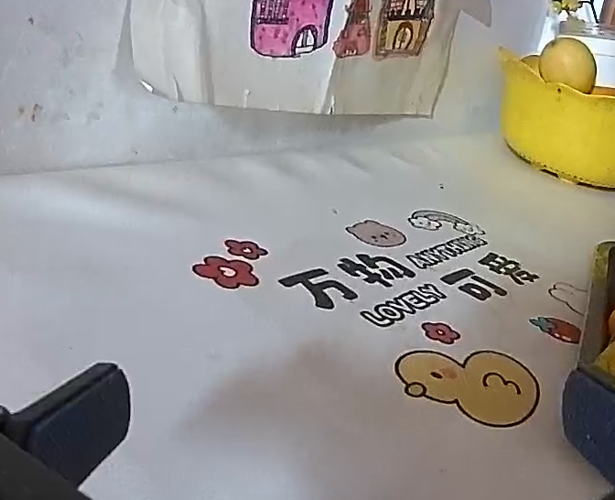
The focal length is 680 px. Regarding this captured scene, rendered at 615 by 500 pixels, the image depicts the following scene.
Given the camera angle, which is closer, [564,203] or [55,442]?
[55,442]

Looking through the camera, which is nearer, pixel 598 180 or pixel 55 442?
pixel 55 442

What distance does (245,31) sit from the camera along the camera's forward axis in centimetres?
43.7

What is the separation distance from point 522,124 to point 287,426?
509 millimetres

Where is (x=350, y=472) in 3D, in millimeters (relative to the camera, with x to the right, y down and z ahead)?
(13, 74, 217)

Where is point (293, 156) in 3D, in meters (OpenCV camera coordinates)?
(-0.011, -0.070, 0.509)

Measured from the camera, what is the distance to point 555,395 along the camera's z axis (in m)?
0.287

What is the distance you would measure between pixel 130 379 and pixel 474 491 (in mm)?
126

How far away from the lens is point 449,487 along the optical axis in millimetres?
219

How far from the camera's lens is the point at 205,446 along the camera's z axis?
0.698ft

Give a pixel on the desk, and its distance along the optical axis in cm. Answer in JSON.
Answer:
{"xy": [121, 267], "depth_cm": 30.2}

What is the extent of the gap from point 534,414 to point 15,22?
0.318 metres

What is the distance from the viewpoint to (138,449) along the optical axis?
204 millimetres

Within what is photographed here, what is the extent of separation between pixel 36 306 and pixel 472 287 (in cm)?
23.5

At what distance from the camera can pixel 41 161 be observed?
373 mm

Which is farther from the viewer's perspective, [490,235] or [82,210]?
[490,235]

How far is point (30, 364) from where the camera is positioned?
0.740 feet

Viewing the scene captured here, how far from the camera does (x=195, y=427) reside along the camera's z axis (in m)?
0.221
